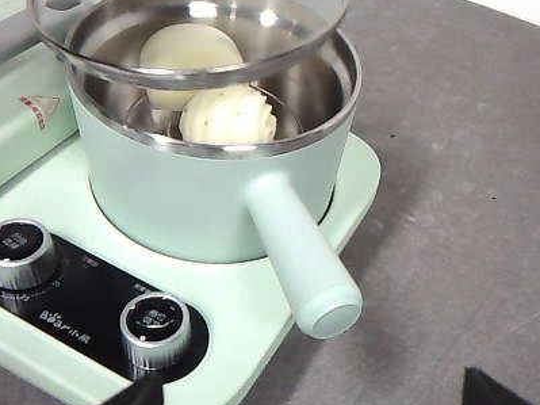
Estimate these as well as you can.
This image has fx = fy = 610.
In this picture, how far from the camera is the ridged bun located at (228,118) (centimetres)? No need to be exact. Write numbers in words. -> thirty-four centimetres
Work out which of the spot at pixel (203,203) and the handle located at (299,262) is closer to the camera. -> the handle located at (299,262)
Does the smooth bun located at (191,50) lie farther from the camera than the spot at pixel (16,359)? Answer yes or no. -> yes
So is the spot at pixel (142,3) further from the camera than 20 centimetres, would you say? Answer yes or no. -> yes
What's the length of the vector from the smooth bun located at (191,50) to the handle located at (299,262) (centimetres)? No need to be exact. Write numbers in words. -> sixteen centimetres
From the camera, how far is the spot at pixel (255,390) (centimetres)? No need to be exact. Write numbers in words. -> thirty-five centimetres
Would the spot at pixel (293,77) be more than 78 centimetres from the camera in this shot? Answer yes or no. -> no
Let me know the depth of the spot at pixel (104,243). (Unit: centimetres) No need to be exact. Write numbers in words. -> thirty-five centimetres
